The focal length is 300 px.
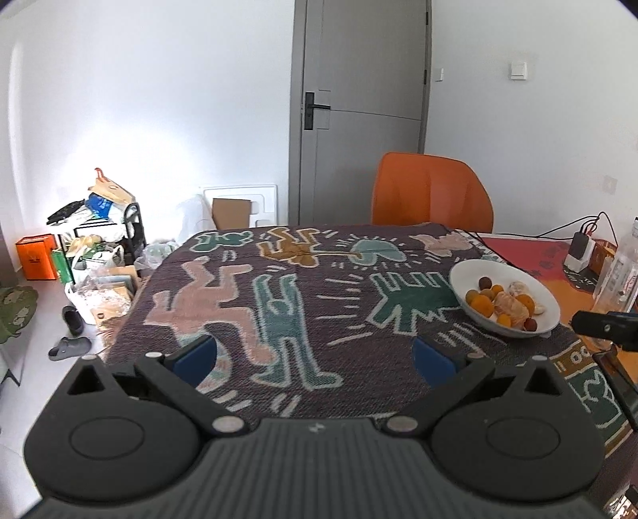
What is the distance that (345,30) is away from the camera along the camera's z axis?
4.493 feet

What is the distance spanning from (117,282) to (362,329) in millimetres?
1240

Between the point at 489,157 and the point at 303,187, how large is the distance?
1.124m

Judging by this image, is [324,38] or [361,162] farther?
[361,162]

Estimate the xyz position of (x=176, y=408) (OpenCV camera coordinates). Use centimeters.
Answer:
(-3.6, 3.7, 6.5)

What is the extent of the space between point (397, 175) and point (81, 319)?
1.747 meters

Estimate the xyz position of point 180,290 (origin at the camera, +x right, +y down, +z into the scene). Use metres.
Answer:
(-0.215, 0.037, 0.437)

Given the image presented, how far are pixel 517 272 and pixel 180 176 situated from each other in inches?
71.49

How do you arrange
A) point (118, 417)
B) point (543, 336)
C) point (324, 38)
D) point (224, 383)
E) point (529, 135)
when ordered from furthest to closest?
point (324, 38) → point (529, 135) → point (543, 336) → point (224, 383) → point (118, 417)

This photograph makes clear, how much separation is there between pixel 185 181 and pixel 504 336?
1.843 metres

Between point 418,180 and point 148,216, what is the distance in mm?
1676

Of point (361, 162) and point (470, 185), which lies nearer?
point (470, 185)

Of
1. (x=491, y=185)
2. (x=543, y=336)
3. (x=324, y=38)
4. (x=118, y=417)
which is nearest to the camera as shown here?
(x=118, y=417)

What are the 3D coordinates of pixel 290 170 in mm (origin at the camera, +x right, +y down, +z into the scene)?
(-156, -597, 1765)

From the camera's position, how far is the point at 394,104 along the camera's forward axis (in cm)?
164.8

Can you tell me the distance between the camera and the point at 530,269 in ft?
1.863

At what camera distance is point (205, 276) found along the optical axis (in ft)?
1.578

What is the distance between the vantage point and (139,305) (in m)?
0.399

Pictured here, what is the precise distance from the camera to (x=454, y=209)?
3.155 feet

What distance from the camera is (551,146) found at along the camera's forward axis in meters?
0.798

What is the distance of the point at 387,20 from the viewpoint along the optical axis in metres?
1.353

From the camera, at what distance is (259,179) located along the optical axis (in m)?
1.770

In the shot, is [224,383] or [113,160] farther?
[113,160]
